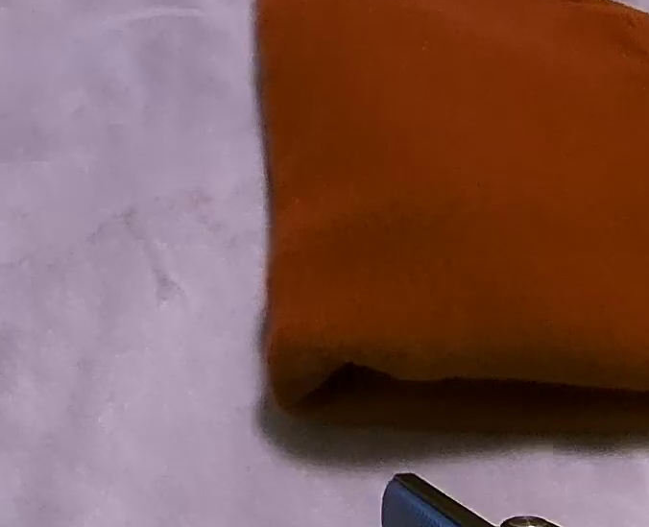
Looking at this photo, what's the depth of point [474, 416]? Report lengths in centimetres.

22.8 centimetres

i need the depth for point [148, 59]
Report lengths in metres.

0.334 metres

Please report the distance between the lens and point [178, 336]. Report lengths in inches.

9.6 inches

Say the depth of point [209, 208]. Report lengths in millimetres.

276 millimetres

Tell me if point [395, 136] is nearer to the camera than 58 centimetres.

yes

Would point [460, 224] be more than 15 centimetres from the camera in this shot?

yes

